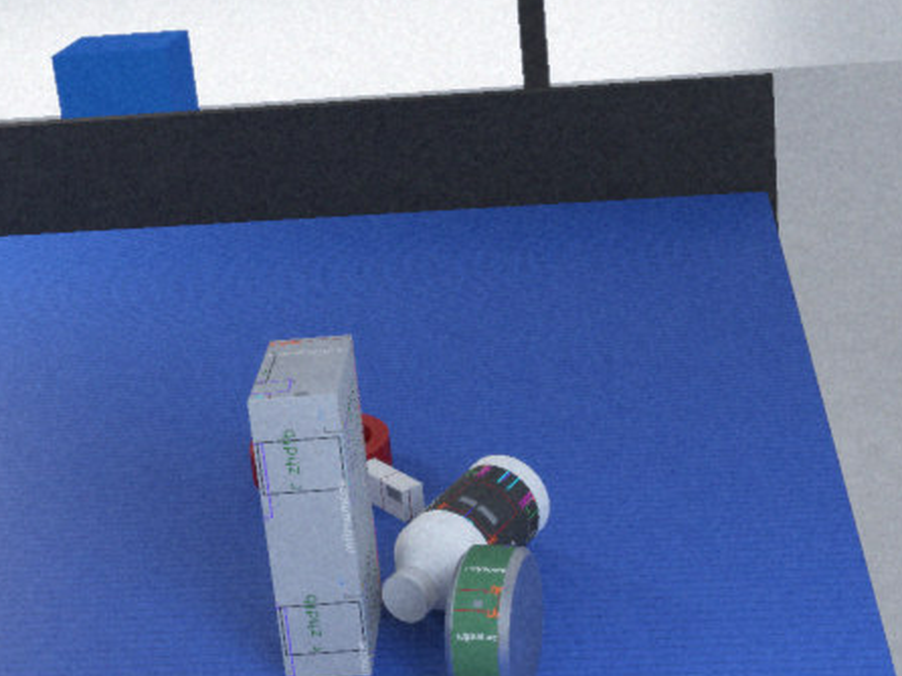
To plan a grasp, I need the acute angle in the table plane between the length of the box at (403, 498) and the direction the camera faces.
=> 34°.
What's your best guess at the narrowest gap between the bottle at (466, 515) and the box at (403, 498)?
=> 44mm.
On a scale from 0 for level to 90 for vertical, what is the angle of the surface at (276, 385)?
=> 0°.
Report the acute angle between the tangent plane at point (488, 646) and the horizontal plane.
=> 75°.
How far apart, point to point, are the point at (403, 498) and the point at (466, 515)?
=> 127mm.
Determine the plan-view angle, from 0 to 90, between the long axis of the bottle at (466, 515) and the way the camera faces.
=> 30°.
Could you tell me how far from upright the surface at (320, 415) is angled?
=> 0°.
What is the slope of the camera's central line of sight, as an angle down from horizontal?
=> 21°.
